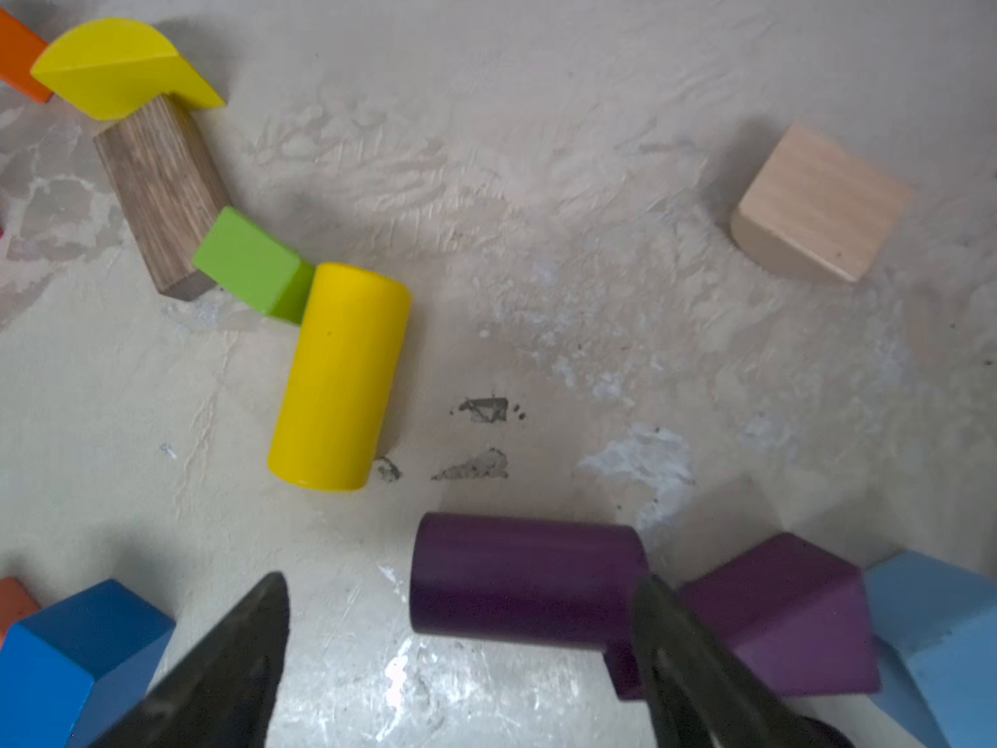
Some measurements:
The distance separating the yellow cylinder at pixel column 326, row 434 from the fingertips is 5.6 cm.
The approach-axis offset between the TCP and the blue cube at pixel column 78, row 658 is 1.2 cm.
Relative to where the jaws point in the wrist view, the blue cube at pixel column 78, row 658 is 3.9 cm down.
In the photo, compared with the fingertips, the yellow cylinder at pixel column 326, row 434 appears higher.
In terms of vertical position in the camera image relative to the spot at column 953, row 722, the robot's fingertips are further up.
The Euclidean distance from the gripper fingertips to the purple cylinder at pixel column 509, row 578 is 2.3 cm.
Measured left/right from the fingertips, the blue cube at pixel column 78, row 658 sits 10.9 cm to the left.
